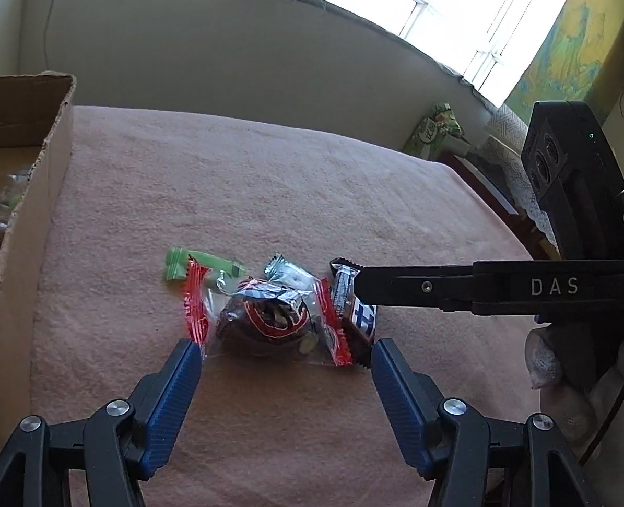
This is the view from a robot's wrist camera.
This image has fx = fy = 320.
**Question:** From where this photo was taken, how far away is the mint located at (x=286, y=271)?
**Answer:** 20.2 centimeters

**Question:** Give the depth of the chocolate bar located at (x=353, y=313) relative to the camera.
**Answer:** 17.5 centimeters

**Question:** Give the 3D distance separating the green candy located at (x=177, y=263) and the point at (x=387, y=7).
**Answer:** 179.2 centimeters

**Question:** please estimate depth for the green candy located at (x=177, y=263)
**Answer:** 17.1 centimeters

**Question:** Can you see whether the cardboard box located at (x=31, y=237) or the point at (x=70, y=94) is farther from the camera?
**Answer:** The point at (x=70, y=94)

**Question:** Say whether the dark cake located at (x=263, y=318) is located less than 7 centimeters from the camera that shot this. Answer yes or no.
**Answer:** No

